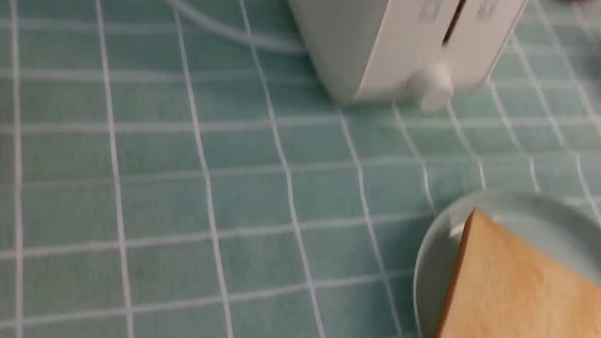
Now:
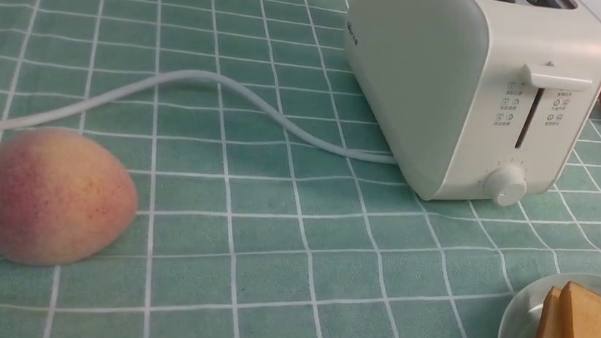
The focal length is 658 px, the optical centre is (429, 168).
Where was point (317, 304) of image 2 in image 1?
[217, 236]
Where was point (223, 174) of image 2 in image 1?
[102, 74]
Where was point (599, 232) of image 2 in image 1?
[530, 134]
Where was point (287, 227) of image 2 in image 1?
[181, 142]
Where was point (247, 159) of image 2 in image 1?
[131, 51]
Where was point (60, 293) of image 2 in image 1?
out of view
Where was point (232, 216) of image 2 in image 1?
[115, 131]
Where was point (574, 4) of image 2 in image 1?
out of view
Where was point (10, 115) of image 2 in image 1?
out of view
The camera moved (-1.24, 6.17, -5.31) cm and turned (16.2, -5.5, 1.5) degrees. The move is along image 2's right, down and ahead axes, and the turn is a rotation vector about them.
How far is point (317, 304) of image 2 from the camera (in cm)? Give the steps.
Match in image 1: (217, 236)
Lens distortion: small
With the camera's turn undone = (217, 236) rotated by (-16.2, 5.5, -1.5) degrees = (277, 436)
Shift in y = 436 - 304 = 132 px
Pixels from centre = 436 - 168 = 268 px
Depth = (focal length · move down - pixels from centre · move ahead) / shift = (658 · 6.17 - 268 · (-5.31)) / 132 = (4059.86 - (-1423.08)) / 132 = 5482.94 / 132 = 41.5 cm
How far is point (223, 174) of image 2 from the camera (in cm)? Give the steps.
Match in image 1: (102, 74)
Lens distortion: small
With the camera's turn undone = (102, 74) rotated by (-16.2, 5.5, -1.5) degrees = (177, 269)
Shift in y = 269 - 174 = 95 px
Pixels from centre = 269 - 168 = 101 px
Depth = (focal length · move down - pixels from centre · move ahead) / shift = (658 · 6.17 - 101 · (-5.31)) / 95 = (4059.86 - (-536.31)) / 95 = 4596.17 / 95 = 48.4 cm
